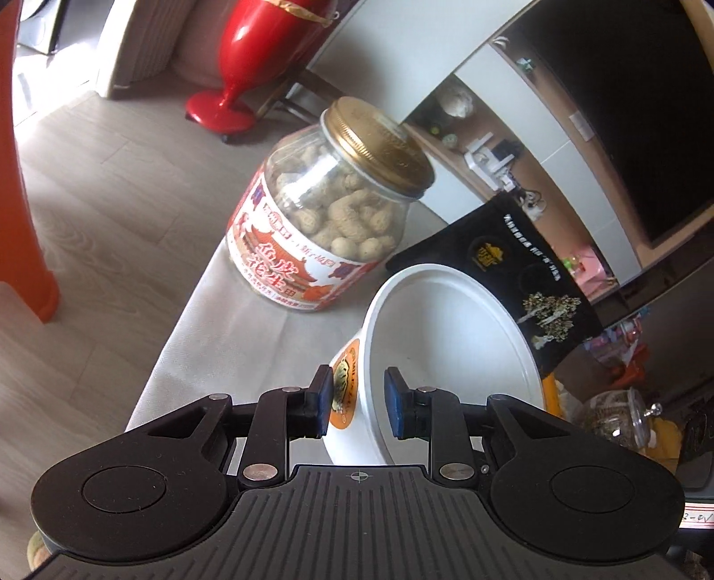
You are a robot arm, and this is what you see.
**what depth is pixel (587,76) at
(A) 600 mm
(B) 981 mm**
(B)

**Check whether the distance from the camera to pixel (203,187) exceeds 1400 mm.
(A) No
(B) Yes**
(A)

**Tell me the distance from the viewpoint to pixel (510,88).
(A) 1051 mm
(B) 1977 mm**
(A)

**From where this photo was taken, how far away is pixel (552,110)?
(A) 1785 mm
(B) 1100 mm**
(B)

